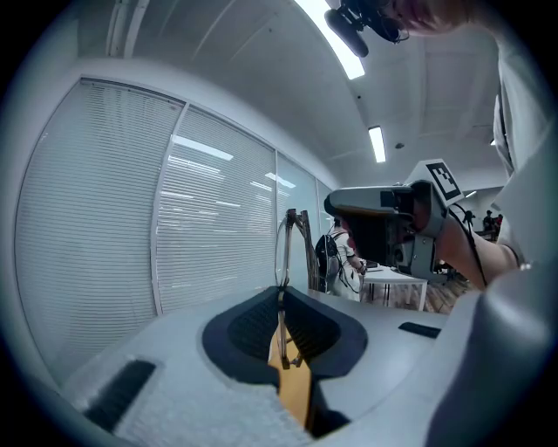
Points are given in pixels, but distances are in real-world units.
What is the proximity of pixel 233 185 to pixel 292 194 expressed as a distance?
0.834 metres

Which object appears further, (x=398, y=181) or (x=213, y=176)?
(x=398, y=181)

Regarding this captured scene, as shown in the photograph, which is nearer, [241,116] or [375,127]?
[241,116]

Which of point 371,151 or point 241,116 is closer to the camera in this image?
point 241,116

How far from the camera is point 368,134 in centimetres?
222.7

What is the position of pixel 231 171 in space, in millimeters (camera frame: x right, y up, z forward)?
(-413, 434, 1047)

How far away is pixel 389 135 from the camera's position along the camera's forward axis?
2.126 m

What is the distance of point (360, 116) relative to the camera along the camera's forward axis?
6.057 ft

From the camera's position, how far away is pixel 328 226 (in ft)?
8.084

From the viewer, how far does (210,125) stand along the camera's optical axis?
2.954ft

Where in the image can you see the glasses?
(286, 253)

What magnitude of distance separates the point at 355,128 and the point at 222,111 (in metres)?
2.550

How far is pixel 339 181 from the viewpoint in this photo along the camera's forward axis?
344.7 cm

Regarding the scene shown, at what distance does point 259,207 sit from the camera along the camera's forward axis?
1244mm

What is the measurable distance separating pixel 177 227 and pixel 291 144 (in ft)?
5.982

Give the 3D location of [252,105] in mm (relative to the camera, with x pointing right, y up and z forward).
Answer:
(-334, 1427, 1272)

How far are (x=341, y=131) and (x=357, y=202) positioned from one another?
305.6 cm

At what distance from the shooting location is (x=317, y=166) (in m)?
2.407
